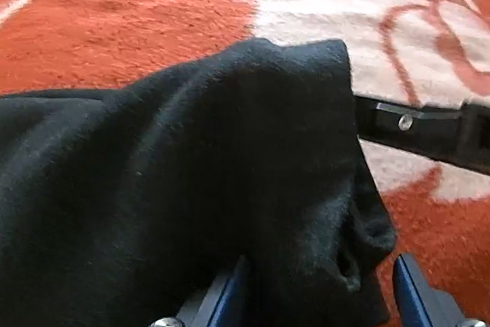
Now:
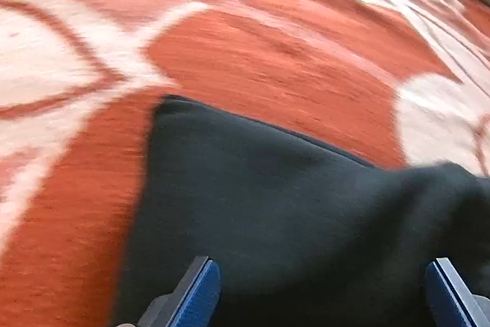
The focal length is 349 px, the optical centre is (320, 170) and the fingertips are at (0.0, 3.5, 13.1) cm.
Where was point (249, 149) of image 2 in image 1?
out of view
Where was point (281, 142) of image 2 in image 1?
[14, 111]
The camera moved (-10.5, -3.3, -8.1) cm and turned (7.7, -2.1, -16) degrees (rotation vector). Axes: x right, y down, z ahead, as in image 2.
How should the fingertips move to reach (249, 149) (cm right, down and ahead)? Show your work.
Match in image 1: out of view, so can't triangulate
Depth by eye ≈ 18.4 cm
Right of the camera = (x − centre x) × depth ÷ focal length = (249 − 320) × 18.4 ÷ 349 = -3.7 cm
Down from the camera = (y − centre y) × depth ÷ focal length = (149 − 170) × 18.4 ÷ 349 = -1.1 cm
From the fingertips = (right, down, depth) − fingertips = (-3.7, -1.1, 18.4) − (0.0, 3.5, 13.1) = (-3.7, -4.6, 5.3) cm
Between the fingers? no
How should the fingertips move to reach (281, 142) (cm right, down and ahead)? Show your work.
Match in image 1: (14, 111)
Lens distortion: too large to triangulate
Depth by eye ≈ 19.5 cm
Right of the camera = (x − centre x) × depth ÷ focal length = (281 − 320) × 19.5 ÷ 349 = -2.2 cm
Down from the camera = (y − centre y) × depth ÷ focal length = (142 − 170) × 19.5 ÷ 349 = -1.6 cm
From the fingertips = (right, down, depth) − fingertips = (-2.2, -1.6, 19.5) − (0.0, 3.5, 13.1) = (-2.2, -5.1, 6.4) cm
Between the fingers? no
